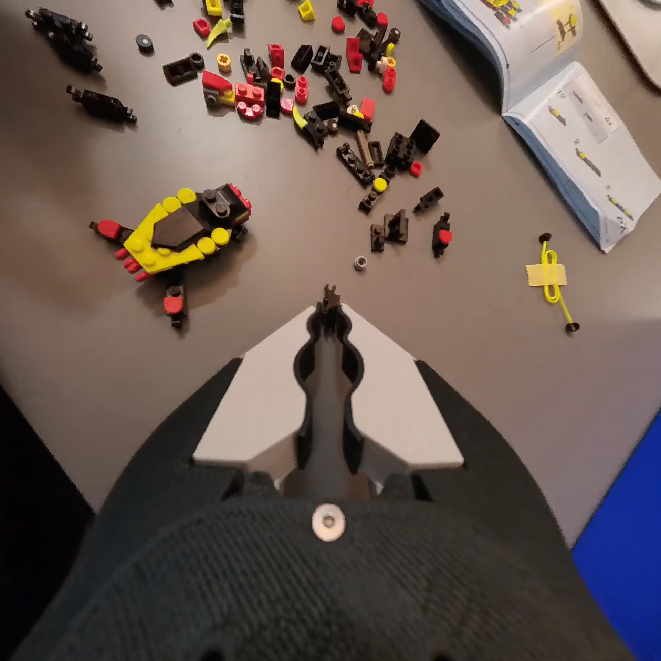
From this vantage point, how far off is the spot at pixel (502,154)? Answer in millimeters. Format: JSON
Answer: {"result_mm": 206}
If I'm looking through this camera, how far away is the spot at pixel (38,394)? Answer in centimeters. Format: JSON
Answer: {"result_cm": 12.6}
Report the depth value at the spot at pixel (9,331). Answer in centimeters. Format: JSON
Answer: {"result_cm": 12.7}
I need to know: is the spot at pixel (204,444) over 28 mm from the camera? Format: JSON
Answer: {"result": true}
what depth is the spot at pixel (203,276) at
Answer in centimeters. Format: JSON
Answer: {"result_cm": 14.9}
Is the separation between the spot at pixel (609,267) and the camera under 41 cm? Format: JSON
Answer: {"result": true}
